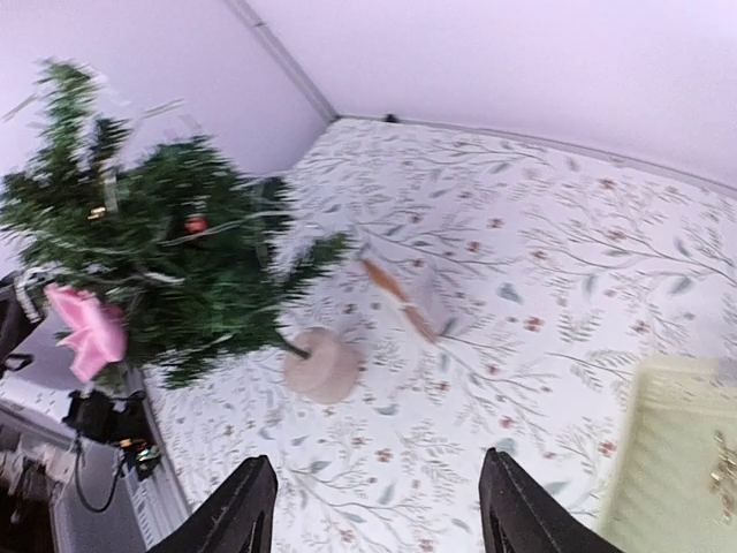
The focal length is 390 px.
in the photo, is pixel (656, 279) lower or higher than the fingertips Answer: Pixel (656, 279) is higher in the photo.
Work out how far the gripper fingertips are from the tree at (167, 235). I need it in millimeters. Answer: My estimate: 206 mm.
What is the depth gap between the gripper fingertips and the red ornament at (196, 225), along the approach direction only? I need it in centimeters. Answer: 17.4 cm in the pointing direction.
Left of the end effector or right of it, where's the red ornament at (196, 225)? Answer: Should be left.
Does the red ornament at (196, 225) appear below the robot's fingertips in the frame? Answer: No.
